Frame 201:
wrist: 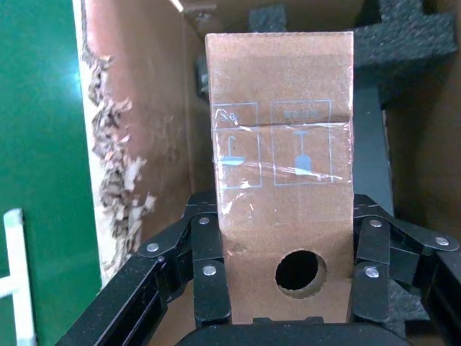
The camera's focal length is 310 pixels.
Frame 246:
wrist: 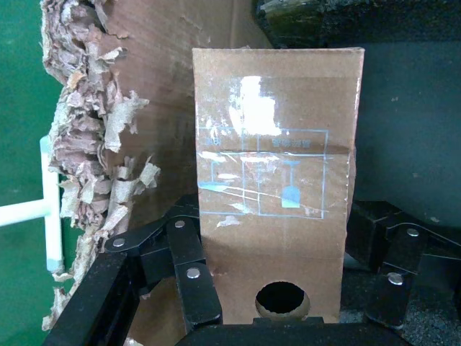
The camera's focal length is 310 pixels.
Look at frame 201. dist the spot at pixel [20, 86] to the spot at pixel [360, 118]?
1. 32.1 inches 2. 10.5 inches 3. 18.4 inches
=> 3.
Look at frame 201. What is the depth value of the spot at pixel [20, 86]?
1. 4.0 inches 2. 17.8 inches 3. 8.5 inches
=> 2.
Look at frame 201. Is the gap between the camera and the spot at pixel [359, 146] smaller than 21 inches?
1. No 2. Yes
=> 2.
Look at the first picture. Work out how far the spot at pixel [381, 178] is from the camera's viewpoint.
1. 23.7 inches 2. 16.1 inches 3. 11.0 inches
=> 2.
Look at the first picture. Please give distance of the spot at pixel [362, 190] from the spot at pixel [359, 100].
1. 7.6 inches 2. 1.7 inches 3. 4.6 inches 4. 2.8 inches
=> 3.
